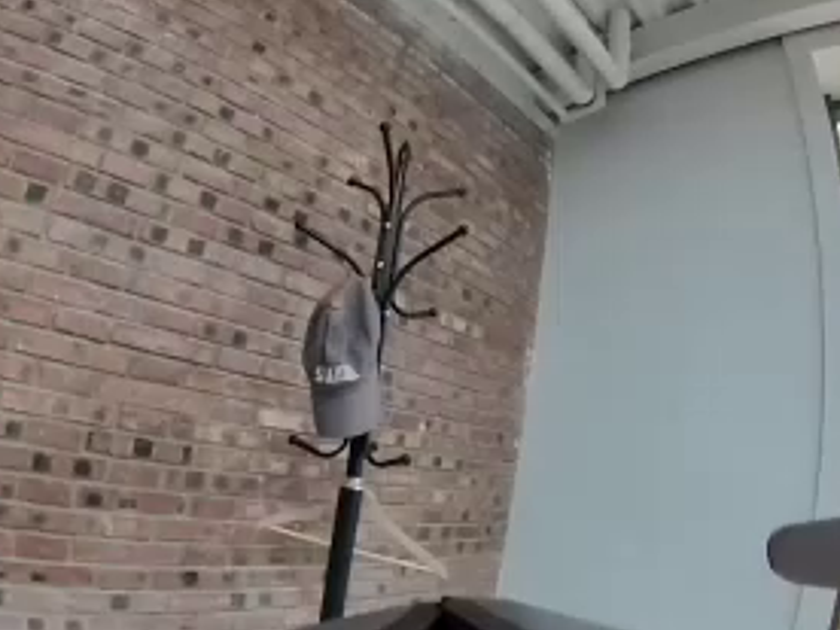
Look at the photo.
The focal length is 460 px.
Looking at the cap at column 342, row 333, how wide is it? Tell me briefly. Around 0.146 m, I'd say.
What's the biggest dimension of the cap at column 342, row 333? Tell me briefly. Somewhere around 0.287 m.
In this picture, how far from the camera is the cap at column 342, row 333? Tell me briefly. Around 0.850 m.
